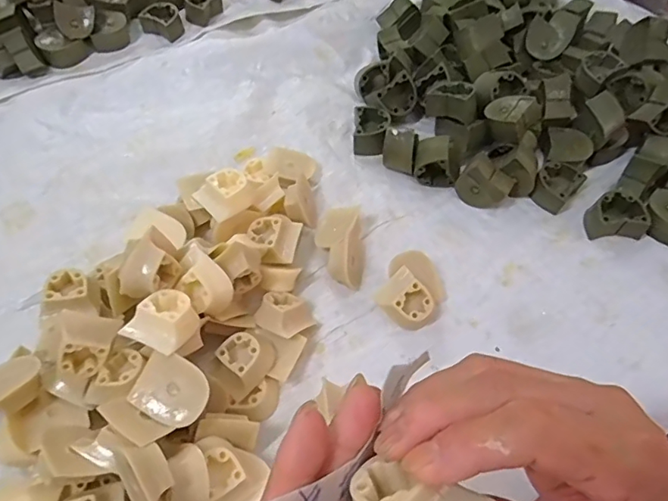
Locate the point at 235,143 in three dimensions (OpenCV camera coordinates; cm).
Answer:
(-10.8, -11.7, 55.4)

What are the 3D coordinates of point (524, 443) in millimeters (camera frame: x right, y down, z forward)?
(62, 62, 164)

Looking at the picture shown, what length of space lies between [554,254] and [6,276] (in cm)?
50.0

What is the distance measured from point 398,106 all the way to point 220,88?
0.683ft

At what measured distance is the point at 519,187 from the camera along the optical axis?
0.507m

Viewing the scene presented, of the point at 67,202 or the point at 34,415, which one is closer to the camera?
the point at 34,415

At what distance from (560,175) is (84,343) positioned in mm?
457

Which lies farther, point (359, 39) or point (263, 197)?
point (359, 39)

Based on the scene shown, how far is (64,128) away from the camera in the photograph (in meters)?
0.557

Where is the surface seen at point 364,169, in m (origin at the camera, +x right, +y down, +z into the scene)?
(0.032, -0.086, 0.535)

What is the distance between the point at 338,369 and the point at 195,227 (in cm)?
18.7

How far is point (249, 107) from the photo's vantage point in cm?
58.0

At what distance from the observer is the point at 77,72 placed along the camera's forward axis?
0.605 meters

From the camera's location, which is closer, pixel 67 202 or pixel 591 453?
pixel 591 453

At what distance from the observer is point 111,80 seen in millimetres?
589

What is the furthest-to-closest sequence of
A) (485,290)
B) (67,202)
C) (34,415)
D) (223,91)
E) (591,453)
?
(223,91)
(67,202)
(485,290)
(34,415)
(591,453)

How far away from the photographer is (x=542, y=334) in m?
0.429

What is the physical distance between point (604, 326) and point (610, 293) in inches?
1.37

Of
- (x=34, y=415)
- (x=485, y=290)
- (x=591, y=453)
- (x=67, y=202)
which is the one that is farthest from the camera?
(x=67, y=202)

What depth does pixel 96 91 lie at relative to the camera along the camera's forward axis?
58.2 cm

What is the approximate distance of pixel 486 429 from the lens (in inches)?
6.68

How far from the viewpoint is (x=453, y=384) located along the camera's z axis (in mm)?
194

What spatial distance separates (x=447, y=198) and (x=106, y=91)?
1.326 ft
